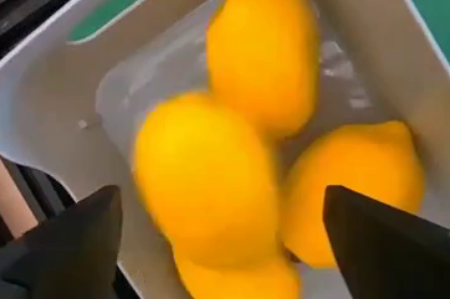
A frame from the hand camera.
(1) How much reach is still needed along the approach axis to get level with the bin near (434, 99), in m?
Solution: 0.031 m.
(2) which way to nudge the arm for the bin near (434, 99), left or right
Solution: Right.
